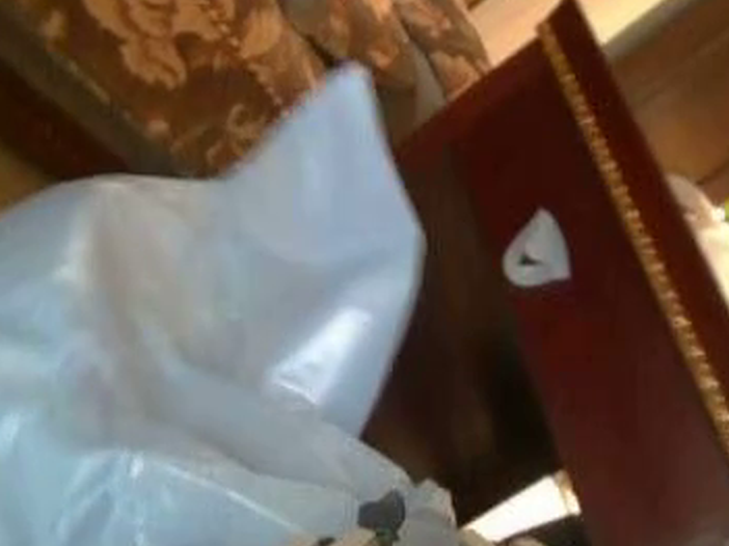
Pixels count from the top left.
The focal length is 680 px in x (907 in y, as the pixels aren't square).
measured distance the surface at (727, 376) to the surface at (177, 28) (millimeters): 710
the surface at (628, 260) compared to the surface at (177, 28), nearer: surface at (628, 260)
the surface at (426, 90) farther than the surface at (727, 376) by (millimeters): 858
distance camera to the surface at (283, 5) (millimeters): 1198
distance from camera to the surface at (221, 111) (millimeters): 998
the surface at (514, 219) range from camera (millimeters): 678
